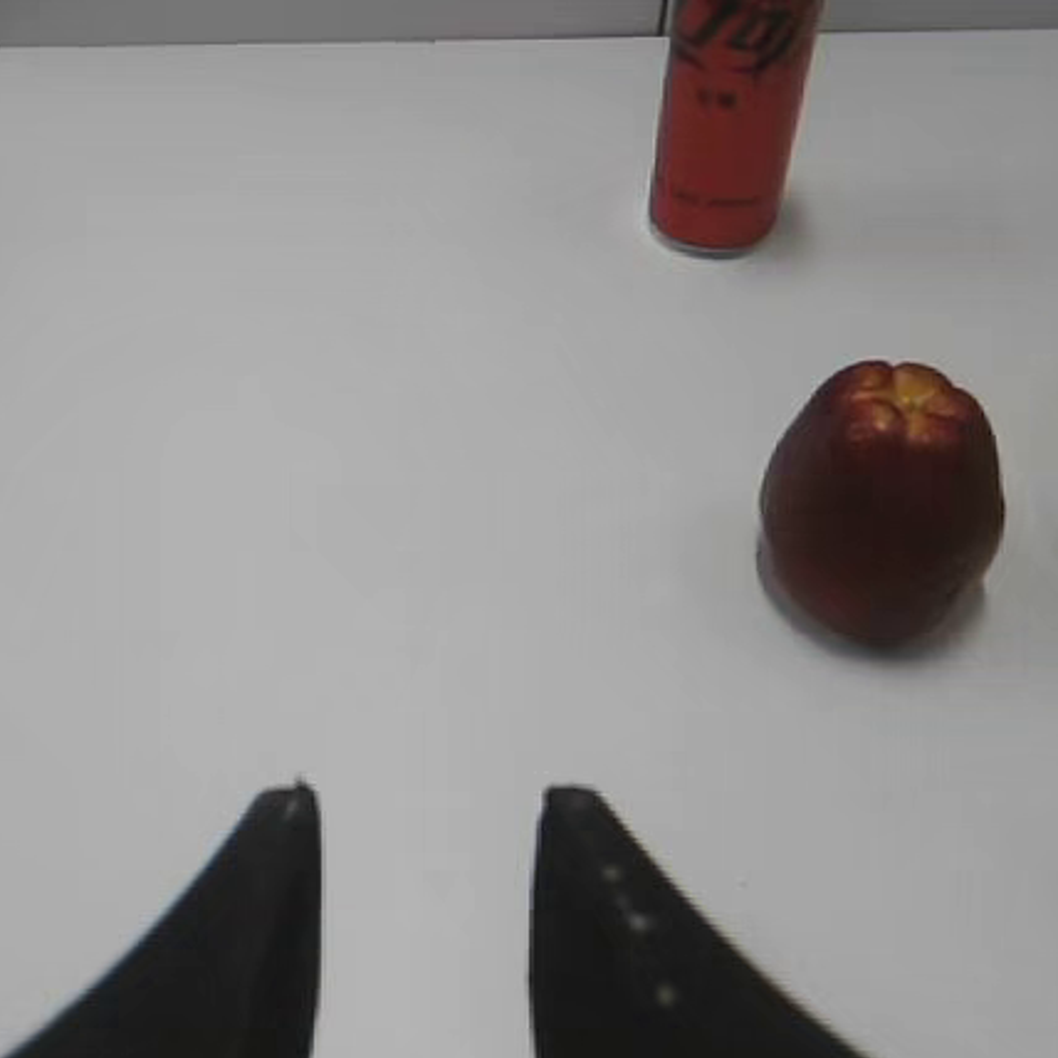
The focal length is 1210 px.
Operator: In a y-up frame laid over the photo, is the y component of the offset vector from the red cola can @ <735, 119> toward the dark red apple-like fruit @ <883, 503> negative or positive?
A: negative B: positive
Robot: A: negative
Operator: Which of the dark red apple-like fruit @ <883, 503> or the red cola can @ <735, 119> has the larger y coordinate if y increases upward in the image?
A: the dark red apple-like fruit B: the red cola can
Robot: B: the red cola can
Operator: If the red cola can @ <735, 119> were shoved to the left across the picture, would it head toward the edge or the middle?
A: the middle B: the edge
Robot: A: the middle
